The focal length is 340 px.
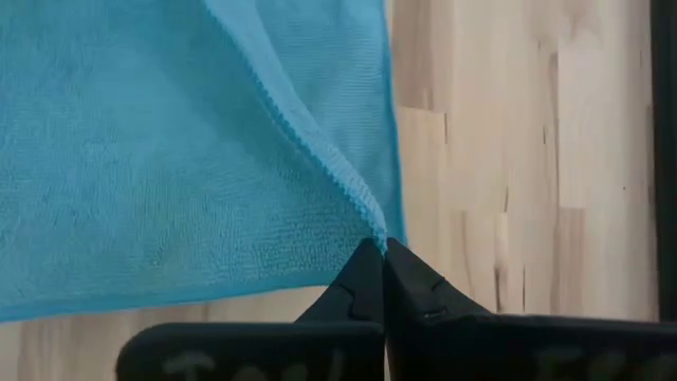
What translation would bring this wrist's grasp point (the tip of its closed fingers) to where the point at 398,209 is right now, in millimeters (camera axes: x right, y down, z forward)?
(24, -9, 96)

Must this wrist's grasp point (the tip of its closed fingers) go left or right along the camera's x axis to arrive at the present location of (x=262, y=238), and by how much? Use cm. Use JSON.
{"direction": "left", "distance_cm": 4.8}

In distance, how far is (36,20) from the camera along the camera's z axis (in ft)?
0.517

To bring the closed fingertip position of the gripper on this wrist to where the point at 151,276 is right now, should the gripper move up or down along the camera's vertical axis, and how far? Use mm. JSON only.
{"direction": "down", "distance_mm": 22}

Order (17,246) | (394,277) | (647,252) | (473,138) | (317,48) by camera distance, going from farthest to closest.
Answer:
(647,252) → (473,138) → (317,48) → (17,246) → (394,277)

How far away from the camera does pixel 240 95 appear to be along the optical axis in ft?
0.566

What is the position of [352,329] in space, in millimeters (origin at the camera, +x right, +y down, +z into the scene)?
(1, 14, 35)

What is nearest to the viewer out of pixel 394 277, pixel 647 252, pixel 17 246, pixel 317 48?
pixel 394 277

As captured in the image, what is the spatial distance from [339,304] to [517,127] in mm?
219

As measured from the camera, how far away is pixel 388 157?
20.5cm

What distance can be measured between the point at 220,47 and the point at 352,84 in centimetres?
7.4

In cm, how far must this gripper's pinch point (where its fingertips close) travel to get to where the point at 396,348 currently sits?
3.5

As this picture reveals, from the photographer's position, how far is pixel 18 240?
0.150 m

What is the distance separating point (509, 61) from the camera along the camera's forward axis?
0.775 ft

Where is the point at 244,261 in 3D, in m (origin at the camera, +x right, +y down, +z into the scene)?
(-0.047, 0.034, 0.168)

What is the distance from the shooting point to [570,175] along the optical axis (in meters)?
0.245

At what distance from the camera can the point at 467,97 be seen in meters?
0.224

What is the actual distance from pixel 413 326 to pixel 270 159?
4.85 inches

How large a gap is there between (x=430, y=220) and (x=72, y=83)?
0.200m

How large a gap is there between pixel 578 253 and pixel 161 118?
0.278 meters

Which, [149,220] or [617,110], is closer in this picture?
[149,220]

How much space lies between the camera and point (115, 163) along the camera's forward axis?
0.530 ft

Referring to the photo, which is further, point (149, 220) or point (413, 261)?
point (149, 220)

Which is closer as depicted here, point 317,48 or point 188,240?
point 188,240

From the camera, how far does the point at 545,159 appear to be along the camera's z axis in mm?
239

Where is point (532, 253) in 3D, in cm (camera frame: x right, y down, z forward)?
(13.0, 4.1, 23.1)

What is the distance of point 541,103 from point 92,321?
11.71 inches
